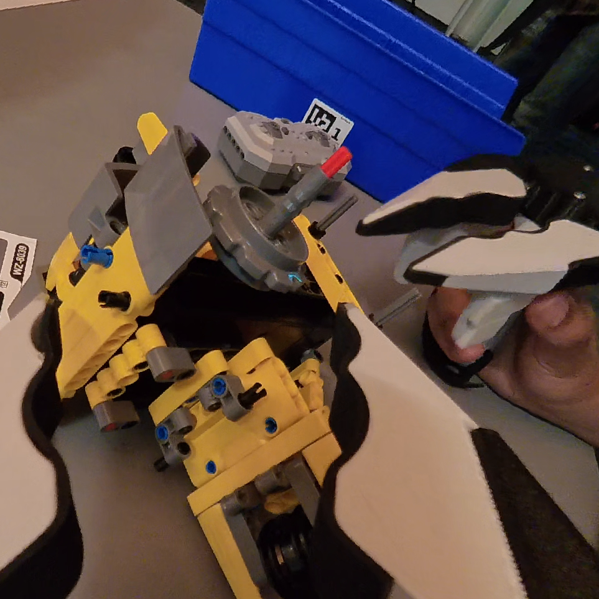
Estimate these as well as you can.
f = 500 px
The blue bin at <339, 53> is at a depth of 16.9 inches.
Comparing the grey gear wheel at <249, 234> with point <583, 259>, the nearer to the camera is the grey gear wheel at <249, 234>.
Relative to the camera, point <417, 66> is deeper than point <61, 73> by 9.1 inches.
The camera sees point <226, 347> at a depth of 6.8 inches.
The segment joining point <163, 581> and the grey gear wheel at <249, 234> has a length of 5.0 inches.
